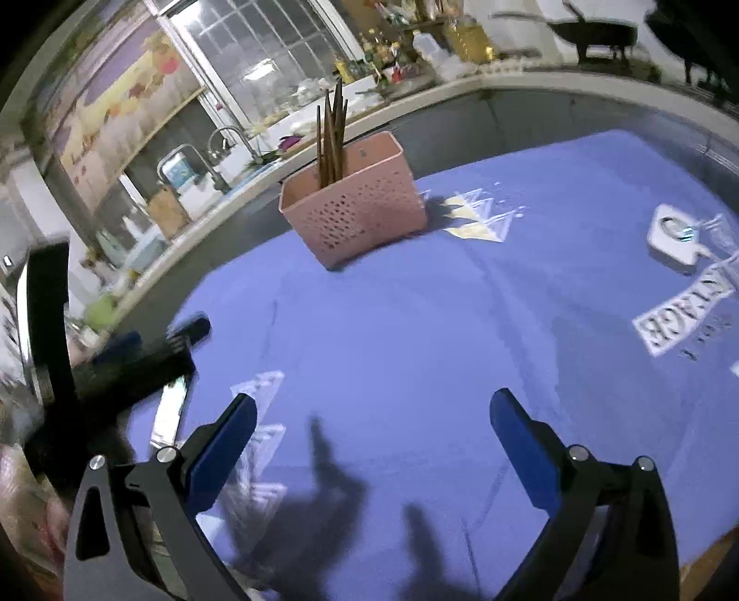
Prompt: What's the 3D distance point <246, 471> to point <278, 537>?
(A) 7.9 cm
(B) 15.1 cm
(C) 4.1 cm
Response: A

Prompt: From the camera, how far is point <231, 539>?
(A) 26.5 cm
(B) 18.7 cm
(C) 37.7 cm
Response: B

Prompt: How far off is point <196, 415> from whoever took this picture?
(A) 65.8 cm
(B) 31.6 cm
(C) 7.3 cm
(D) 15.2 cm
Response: B

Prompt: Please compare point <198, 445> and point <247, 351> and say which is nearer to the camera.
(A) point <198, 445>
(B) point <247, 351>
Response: A

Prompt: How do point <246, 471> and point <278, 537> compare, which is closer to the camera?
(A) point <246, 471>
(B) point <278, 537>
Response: B

